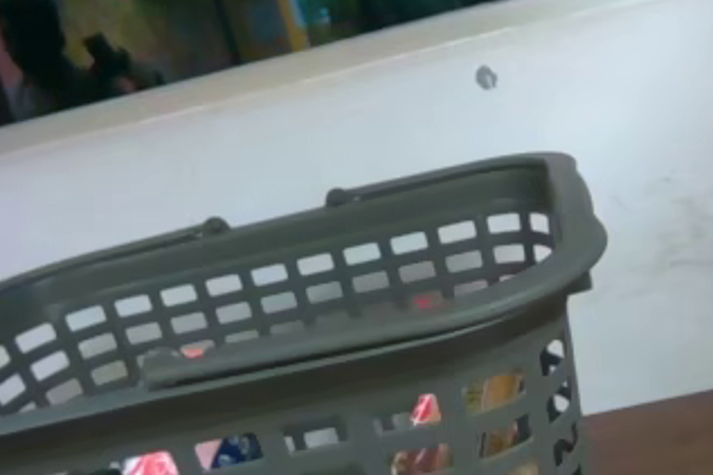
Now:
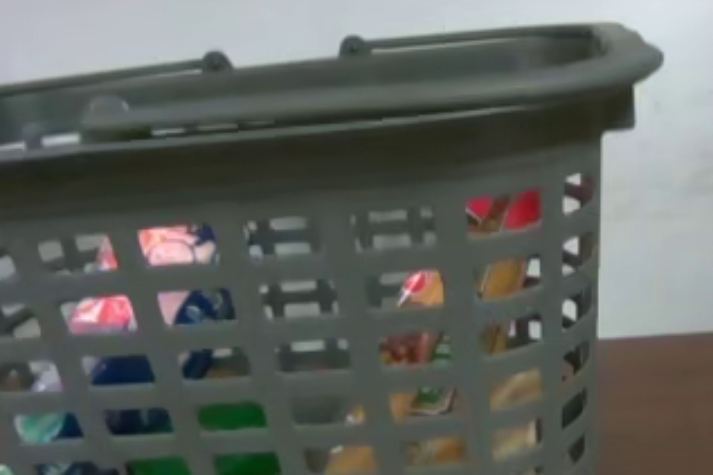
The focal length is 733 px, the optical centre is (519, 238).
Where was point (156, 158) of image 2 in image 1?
[204, 395]
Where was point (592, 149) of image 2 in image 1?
[562, 316]
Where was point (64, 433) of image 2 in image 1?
out of view
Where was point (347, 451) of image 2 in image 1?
out of view
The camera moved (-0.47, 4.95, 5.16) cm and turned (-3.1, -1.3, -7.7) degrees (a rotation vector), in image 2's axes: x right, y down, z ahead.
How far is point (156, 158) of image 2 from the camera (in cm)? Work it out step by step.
Same point in image 1: (204, 395)
Lens distortion: small
Without the rotation = (204, 395) rotated by (3.1, 1.3, 7.7) degrees = (211, 311)
Parallax in y = 311 - 158 = 153 px
Pixels from centre = 311 - 238 = 73 px
Depth = (focal length · move down - pixels from centre · move ahead) / parallax = (733 · 4.95 - 73 · 5.16) / 153 = (3628.35 - 376.68) / 153 = 3251.67 / 153 = 21.3 cm
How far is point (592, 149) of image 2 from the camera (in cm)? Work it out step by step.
Same point in image 1: (562, 316)
Lens distortion: small
Without the rotation = (562, 316) rotated by (3.1, 1.3, 7.7) degrees = (570, 282)
Parallax in y = 282 - 149 = 133 px
Pixels from centre = 282 - 238 = 44 px
Depth = (focal length · move down - pixels from centre · move ahead) / parallax = (733 · 4.95 - 44 · 5.16) / 133 = (3628.35 - 227.04) / 133 = 3401.31 / 133 = 25.6 cm
